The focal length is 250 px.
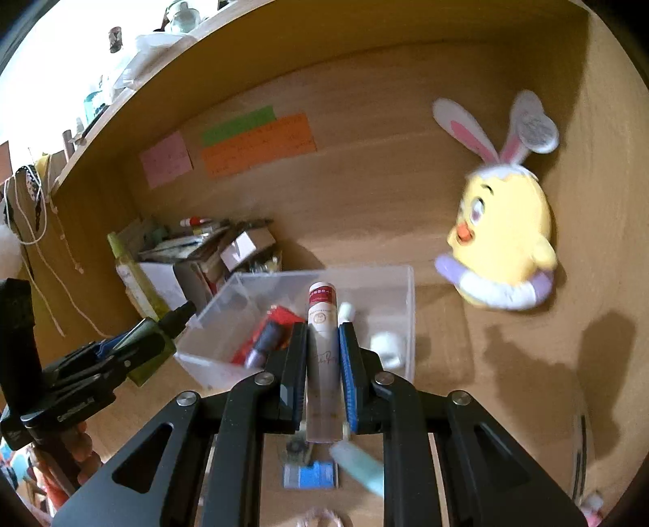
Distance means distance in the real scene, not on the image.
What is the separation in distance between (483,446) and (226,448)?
68 mm

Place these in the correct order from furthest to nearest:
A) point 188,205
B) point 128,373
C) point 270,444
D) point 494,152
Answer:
point 188,205 > point 494,152 > point 270,444 > point 128,373

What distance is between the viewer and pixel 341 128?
0.321m

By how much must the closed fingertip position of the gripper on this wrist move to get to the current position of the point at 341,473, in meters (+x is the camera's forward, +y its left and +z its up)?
(0.040, -0.018, -0.146)

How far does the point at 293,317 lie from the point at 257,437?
271mm

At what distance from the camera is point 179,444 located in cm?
4.4

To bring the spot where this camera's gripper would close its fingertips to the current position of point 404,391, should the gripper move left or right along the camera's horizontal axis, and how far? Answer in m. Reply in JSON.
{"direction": "right", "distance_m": 0.025}

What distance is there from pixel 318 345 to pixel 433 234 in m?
0.340

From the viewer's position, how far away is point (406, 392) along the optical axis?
67mm

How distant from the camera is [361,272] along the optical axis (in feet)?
0.994

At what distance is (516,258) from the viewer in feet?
0.652

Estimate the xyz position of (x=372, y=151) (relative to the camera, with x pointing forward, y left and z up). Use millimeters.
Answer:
(329, -77, 172)

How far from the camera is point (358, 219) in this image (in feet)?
1.298

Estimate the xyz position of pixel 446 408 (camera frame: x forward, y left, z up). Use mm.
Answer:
(61, -38, -42)

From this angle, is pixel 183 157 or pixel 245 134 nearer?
pixel 245 134

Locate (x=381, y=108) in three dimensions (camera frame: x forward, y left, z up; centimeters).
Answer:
(28.9, -8.5, 22.5)

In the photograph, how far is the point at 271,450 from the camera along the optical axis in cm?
20.3

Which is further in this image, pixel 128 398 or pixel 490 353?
pixel 128 398

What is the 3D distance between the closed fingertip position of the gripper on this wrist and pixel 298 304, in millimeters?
238

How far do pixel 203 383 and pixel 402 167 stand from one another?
41.1cm

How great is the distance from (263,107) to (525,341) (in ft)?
1.594

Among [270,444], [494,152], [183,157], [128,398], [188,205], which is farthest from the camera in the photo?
[188,205]

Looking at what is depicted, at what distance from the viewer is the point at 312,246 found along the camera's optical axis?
1.455ft

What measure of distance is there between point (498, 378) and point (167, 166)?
0.635m

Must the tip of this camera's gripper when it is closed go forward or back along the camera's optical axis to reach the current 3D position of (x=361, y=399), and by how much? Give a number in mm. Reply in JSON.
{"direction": "back", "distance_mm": 61}

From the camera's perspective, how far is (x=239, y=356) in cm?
31.1

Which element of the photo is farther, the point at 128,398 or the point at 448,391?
the point at 128,398
